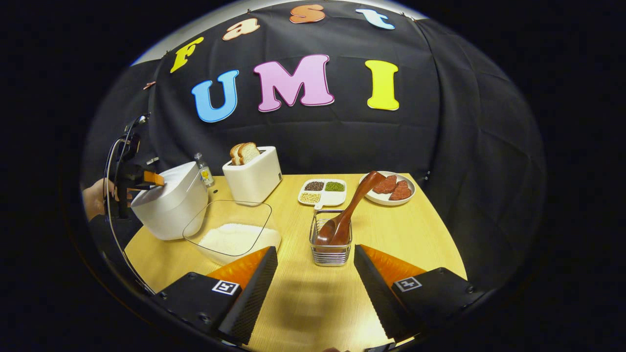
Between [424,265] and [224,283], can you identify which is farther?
[424,265]

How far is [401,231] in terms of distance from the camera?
0.34m

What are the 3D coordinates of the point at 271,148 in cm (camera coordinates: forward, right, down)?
(59.1, -16.4, -13.4)

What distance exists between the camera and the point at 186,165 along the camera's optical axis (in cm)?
45.2

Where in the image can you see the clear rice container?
(232, 234)

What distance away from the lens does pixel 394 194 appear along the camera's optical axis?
0.46 m

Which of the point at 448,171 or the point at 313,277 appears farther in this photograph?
the point at 448,171

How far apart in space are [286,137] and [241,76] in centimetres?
44.1

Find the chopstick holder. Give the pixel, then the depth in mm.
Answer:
(331, 244), 260 mm

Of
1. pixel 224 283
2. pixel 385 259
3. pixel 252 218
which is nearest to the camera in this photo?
pixel 224 283

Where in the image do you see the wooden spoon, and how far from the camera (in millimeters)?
(349,214), 286 millimeters

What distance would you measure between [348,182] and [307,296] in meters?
0.47

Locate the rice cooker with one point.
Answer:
[170,205]

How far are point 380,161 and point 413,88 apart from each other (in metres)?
0.50

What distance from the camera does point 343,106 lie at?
0.64 metres

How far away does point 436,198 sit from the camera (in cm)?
71.9

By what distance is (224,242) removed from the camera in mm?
351

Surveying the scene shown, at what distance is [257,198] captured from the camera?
506mm

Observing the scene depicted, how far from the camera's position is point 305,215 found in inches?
17.73

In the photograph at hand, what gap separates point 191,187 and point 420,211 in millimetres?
702

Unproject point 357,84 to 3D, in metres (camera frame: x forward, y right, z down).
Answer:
(0.577, 0.197, -0.488)
